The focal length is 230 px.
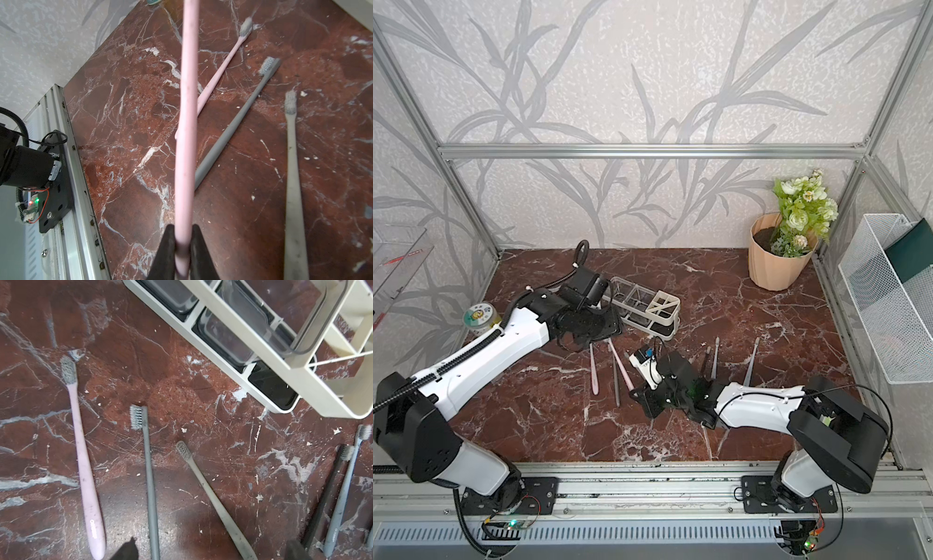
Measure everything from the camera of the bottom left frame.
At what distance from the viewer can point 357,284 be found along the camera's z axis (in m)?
0.16

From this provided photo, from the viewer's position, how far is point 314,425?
0.958ft

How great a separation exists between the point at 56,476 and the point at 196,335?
185 mm

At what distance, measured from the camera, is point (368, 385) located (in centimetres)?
18.0

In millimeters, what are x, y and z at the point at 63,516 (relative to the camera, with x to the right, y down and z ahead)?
(-117, 87, 234)

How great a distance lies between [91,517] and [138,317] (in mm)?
189

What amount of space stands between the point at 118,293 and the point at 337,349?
0.20 metres

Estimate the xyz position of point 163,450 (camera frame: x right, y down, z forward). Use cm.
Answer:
(-2.3, 3.1, 25.0)

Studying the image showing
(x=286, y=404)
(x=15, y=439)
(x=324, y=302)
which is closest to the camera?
(x=324, y=302)

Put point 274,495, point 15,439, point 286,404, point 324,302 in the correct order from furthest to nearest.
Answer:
point 274,495 > point 286,404 > point 15,439 > point 324,302

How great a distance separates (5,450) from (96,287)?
0.528 feet

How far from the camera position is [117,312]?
0.760 feet

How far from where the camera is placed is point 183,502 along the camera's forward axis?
25.9cm

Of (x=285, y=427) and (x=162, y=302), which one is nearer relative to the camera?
(x=162, y=302)

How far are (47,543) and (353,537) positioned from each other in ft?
1.32

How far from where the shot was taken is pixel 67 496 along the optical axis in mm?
233

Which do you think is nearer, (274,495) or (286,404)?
(286,404)

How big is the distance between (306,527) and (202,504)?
160 mm

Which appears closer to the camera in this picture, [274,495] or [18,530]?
[18,530]

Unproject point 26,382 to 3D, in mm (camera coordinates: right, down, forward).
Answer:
(-140, -31, 220)

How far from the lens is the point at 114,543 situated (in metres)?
0.25

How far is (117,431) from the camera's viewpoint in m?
0.24

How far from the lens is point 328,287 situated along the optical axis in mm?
170
